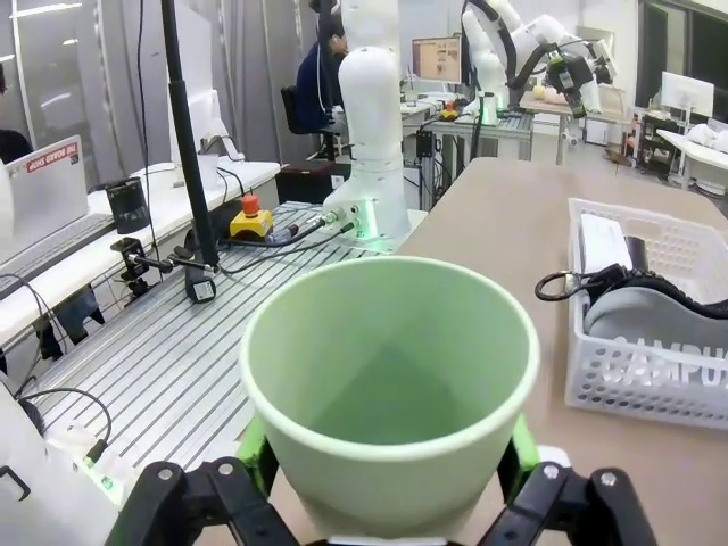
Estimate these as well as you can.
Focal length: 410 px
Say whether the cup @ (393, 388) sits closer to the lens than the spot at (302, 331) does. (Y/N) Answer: N.
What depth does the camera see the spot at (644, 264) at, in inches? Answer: Around 14.3 inches.
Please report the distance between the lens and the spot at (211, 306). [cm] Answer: Approximately 69.8 centimetres.
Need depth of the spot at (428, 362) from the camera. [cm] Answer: Roughly 14.8 centimetres from the viewpoint.
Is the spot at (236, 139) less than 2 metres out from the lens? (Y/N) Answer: N.
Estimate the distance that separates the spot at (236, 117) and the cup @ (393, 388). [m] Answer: It comes to 3.553 metres.
